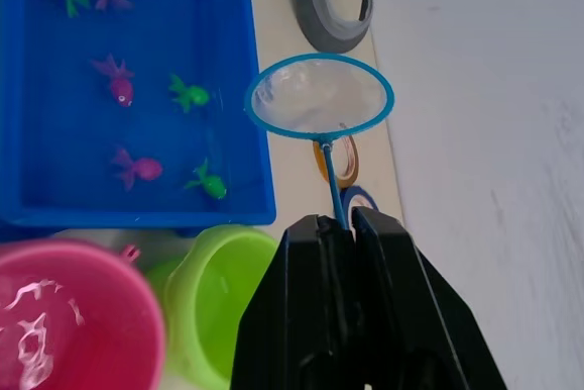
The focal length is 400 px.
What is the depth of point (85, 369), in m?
0.219
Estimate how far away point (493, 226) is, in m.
0.583
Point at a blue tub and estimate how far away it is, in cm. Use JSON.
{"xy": [63, 127], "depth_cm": 25.4}
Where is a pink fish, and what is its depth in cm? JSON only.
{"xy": [121, 87], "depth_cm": 28.8}
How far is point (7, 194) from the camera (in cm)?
18.0
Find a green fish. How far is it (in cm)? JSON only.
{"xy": [197, 95], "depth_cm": 33.8}
